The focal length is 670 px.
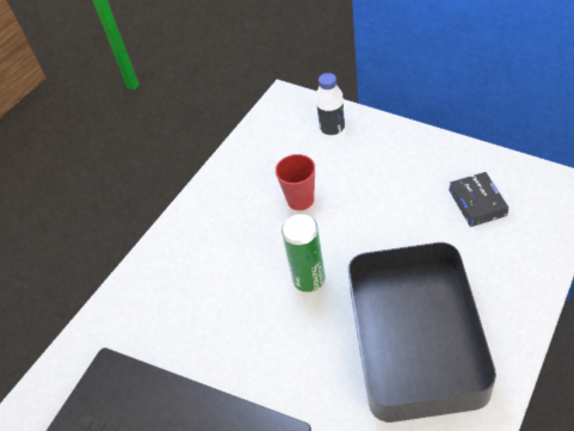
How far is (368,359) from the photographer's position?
0.962 meters

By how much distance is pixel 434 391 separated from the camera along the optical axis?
3.020 ft

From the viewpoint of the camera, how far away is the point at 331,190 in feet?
3.839

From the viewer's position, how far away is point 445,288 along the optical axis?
101.6 cm

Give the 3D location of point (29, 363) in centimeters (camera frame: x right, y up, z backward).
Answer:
(-77.7, -44.5, -211.5)

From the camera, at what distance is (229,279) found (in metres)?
1.081

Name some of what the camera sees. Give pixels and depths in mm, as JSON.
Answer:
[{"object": "can", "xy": [303, 252], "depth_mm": 961}, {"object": "box", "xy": [479, 198], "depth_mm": 1086}, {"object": "cup", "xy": [295, 173], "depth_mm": 1150}]

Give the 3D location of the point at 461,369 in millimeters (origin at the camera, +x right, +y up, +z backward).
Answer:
(242, -213, -934)

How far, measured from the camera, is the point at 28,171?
2.643 meters

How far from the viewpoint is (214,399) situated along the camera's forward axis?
947 mm

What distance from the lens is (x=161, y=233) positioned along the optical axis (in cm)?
115.8
